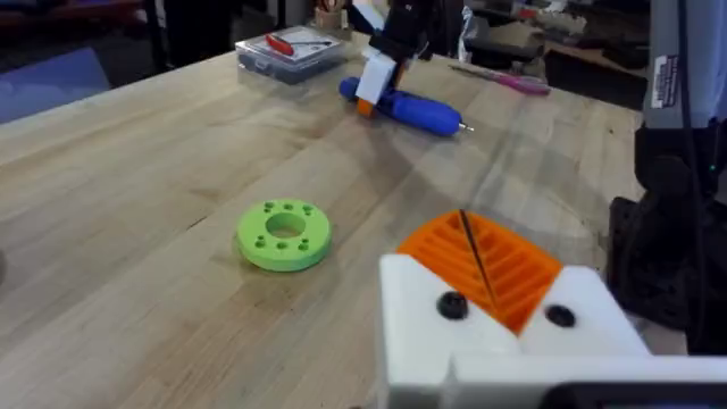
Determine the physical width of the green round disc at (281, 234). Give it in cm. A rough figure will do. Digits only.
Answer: 9
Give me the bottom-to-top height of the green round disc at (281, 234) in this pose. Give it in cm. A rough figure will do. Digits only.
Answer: 2
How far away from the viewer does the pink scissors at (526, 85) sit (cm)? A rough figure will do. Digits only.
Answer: 83
